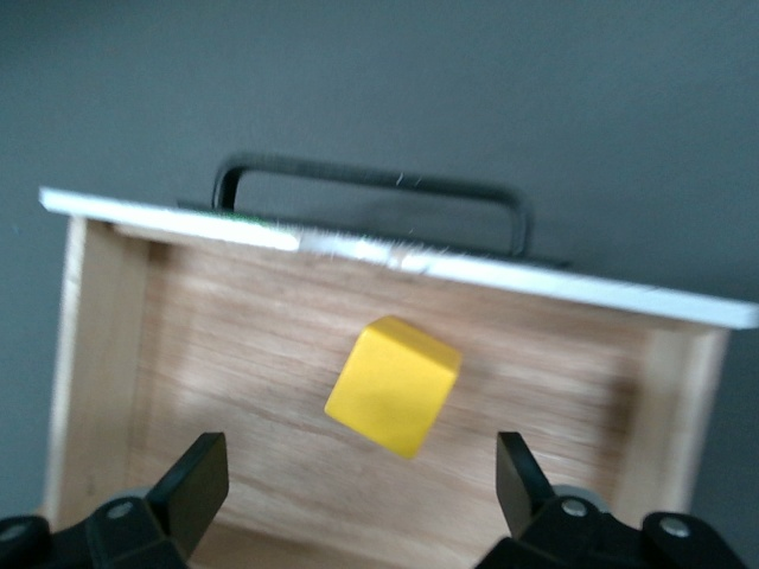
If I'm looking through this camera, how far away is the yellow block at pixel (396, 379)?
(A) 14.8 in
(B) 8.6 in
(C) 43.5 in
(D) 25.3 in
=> B
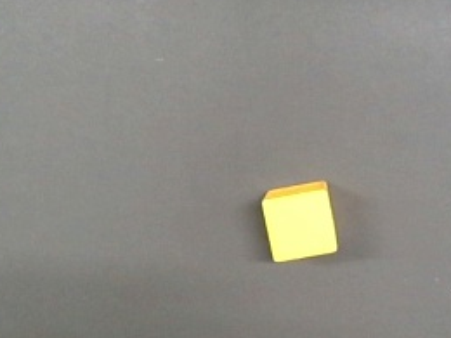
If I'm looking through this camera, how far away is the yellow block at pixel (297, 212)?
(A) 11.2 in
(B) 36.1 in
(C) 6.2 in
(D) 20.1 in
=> D
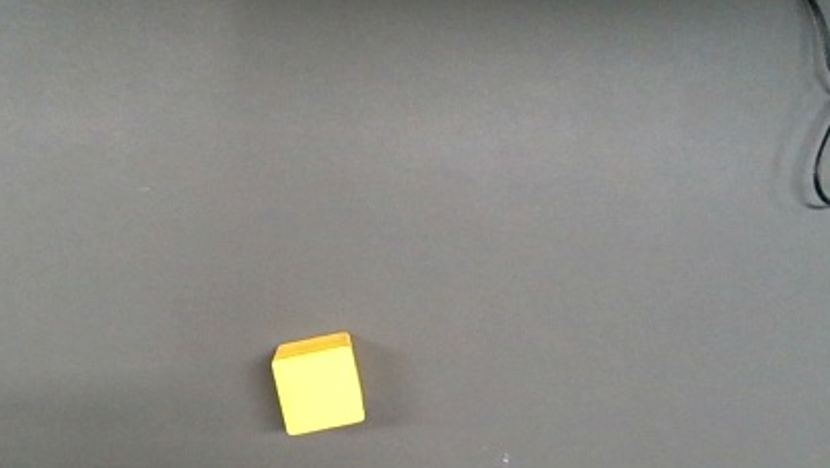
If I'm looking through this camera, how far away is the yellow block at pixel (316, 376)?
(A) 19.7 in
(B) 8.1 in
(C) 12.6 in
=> A
